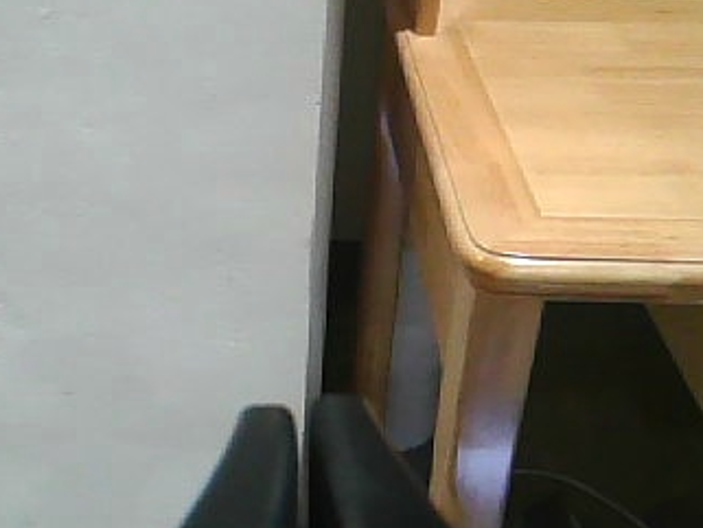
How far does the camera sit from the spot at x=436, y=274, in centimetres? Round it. I'd estimate 64cm.
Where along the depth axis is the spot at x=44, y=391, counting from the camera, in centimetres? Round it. I'd say 93cm.
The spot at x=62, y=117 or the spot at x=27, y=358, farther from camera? The spot at x=27, y=358 is the more distant one.
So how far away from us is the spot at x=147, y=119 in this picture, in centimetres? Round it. 79cm.
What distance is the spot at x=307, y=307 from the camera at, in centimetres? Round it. That's 90cm.
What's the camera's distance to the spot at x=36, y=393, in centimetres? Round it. About 93cm.
